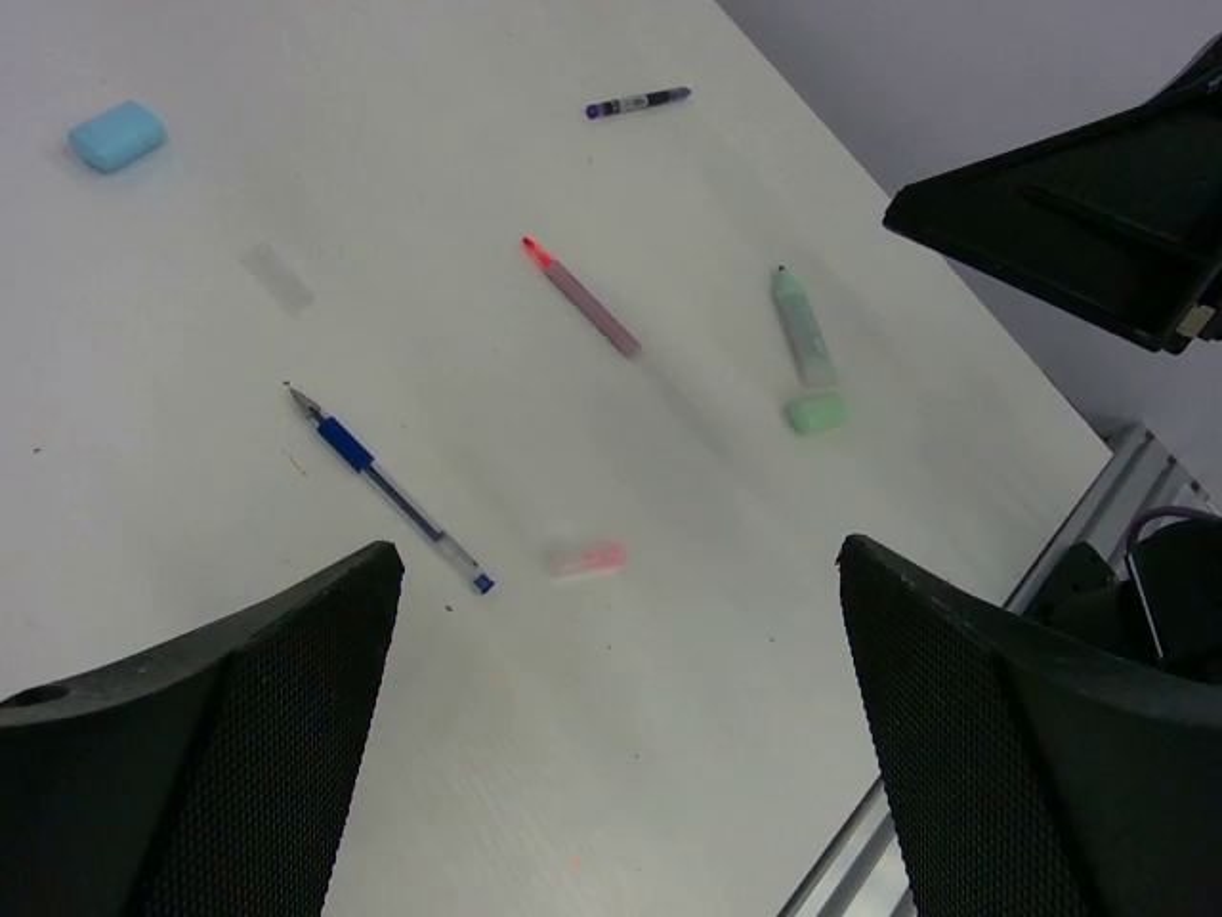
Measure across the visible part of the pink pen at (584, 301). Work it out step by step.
True size: about 10.4 cm
Edges: (523, 240), (639, 356)
Size in the image = sqrt((639 - 523)^2 + (356 - 240)^2) = 164 px
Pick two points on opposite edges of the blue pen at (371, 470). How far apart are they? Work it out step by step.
True size: about 13.8 cm
Edges: (289, 388), (490, 590)
Size in the image = sqrt((490 - 289)^2 + (590 - 388)^2) = 285 px
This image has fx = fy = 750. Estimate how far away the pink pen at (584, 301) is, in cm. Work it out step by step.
Depth = focal length * true size / size in the image = 750 * 10.4 / 164 = 47.6 cm
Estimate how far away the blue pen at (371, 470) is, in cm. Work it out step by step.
Depth = focal length * true size / size in the image = 750 * 13.8 / 285 = 36.3 cm
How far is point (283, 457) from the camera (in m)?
0.349
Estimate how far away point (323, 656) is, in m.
0.113
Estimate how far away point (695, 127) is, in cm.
61.0
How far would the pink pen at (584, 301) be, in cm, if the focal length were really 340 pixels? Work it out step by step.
Depth = focal length * true size / size in the image = 340 * 10.4 / 164 = 21.6 cm
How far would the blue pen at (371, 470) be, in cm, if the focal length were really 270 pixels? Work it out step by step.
Depth = focal length * true size / size in the image = 270 * 13.8 / 285 = 13.1 cm
